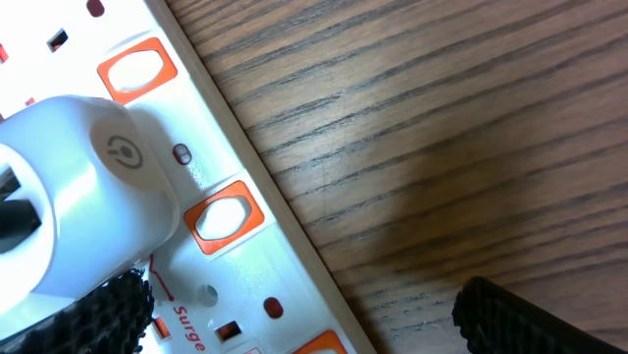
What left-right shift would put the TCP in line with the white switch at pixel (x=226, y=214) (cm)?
2.6 left
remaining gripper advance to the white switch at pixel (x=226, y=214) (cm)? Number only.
1.2
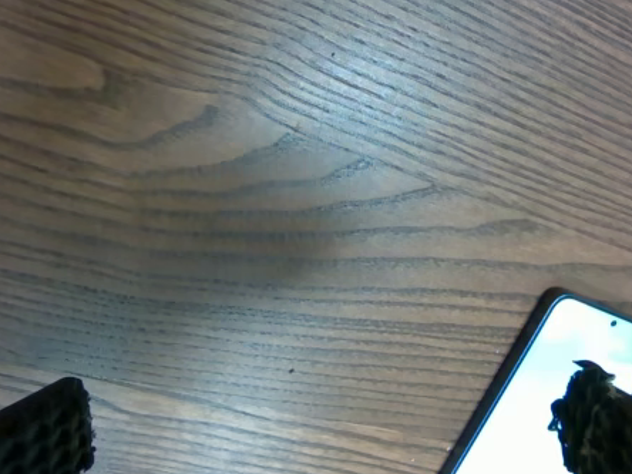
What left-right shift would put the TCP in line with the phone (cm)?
10.1 right
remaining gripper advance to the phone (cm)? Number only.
9.5
